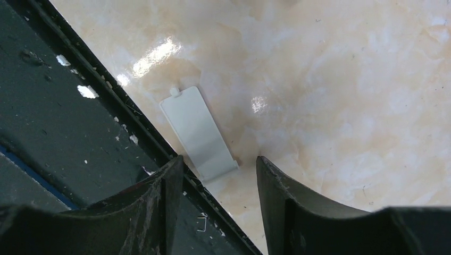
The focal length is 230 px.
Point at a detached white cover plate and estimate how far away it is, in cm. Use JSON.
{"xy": [183, 107], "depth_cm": 13.3}
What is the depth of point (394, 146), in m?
0.16
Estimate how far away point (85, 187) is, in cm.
14.3
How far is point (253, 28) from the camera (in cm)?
12.1
